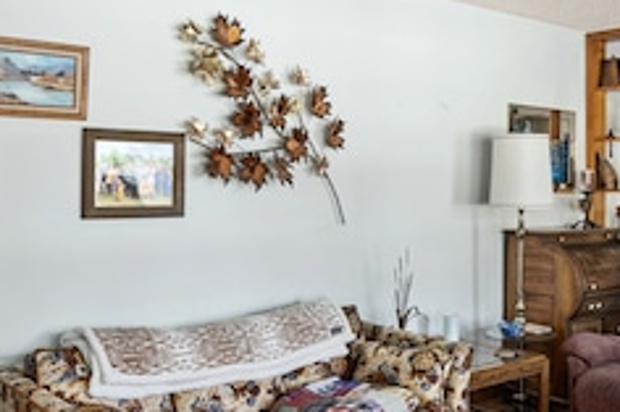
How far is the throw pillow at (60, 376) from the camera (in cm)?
279.7
